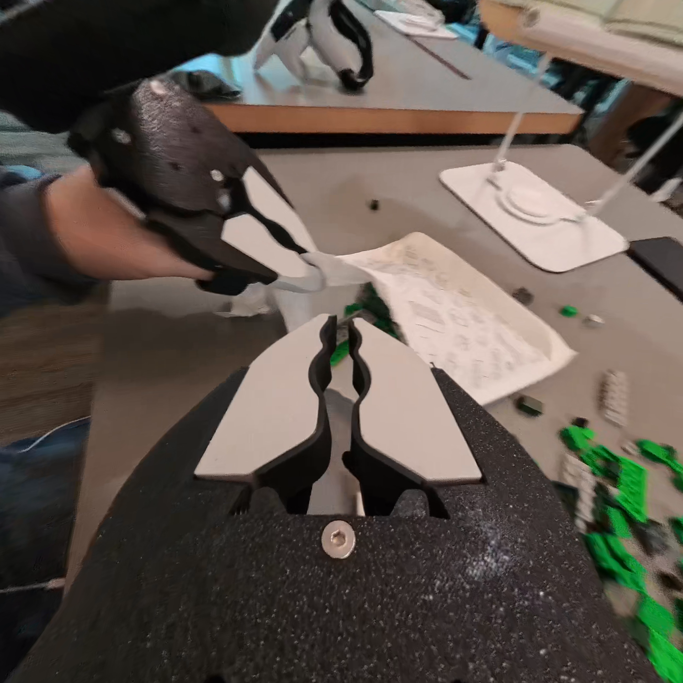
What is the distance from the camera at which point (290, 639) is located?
0.039 metres

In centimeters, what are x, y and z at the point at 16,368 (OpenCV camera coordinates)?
(-103.7, 8.7, 91.5)

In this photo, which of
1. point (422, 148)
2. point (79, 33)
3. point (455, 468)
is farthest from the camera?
point (422, 148)

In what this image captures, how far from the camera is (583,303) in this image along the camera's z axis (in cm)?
30.9

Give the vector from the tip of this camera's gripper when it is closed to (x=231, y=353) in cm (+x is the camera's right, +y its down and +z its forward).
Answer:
(-8.9, 1.9, 8.6)

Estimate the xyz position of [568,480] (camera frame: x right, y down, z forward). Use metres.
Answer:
(0.158, 0.096, 0.199)

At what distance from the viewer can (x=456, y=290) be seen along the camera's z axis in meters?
0.284

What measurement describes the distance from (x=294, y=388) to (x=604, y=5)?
0.432 metres

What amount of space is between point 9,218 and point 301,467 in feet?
0.653

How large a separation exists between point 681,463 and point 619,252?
0.894 ft

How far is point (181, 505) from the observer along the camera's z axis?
2.26 inches

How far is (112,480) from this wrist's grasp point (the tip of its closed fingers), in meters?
0.171

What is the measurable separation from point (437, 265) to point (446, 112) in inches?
12.62

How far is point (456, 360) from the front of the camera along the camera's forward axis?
0.635ft

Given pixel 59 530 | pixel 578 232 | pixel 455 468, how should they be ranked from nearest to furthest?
pixel 455 468, pixel 59 530, pixel 578 232

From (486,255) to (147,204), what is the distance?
13.02 inches

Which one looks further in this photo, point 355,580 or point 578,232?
point 578,232

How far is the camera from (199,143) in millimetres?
149

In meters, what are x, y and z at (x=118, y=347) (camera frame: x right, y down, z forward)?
(-0.173, 0.004, 0.222)

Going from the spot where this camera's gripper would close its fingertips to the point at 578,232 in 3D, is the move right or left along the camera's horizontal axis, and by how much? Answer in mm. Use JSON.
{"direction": "right", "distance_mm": 311}

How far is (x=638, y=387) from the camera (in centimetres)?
25.5

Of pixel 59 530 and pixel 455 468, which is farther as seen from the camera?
pixel 59 530

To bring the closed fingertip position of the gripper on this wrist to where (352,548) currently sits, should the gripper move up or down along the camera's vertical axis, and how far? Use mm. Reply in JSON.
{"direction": "down", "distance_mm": 45}

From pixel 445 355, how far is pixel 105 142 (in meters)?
0.200

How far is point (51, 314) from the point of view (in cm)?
103.4

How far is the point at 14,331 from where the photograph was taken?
98.4 cm
